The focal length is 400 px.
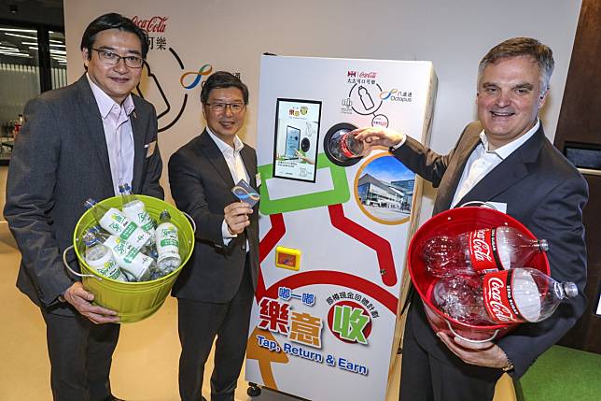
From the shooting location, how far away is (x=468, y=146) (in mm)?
1503

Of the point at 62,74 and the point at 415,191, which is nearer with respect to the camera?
the point at 415,191

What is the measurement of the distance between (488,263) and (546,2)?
6.99ft

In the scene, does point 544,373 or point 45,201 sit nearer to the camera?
point 45,201

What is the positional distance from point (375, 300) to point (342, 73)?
3.76 feet

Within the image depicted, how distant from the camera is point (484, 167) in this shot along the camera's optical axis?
136cm

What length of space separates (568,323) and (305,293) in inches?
50.4

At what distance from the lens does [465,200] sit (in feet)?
4.35

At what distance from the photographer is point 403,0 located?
8.71 feet

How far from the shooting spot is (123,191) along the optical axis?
1.41 meters

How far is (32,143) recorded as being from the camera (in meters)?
1.33

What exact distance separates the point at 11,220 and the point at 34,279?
252 millimetres

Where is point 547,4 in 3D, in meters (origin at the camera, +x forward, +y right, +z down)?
(2.39, 1.47, -1.17)

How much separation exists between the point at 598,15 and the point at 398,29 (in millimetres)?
1161

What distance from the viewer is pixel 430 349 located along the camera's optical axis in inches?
56.2

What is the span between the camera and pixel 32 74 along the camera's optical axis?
519 cm

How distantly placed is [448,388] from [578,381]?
1.88 meters

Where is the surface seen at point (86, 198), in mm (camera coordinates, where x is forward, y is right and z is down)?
(1466, -783, -7)

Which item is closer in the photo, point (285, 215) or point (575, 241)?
point (575, 241)

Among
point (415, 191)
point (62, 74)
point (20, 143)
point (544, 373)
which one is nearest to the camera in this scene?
point (20, 143)

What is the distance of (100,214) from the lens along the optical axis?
4.44ft

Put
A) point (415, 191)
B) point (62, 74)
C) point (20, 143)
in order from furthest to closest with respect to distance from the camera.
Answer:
1. point (62, 74)
2. point (415, 191)
3. point (20, 143)

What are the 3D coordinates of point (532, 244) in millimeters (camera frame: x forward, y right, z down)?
(1041, 602, 114)
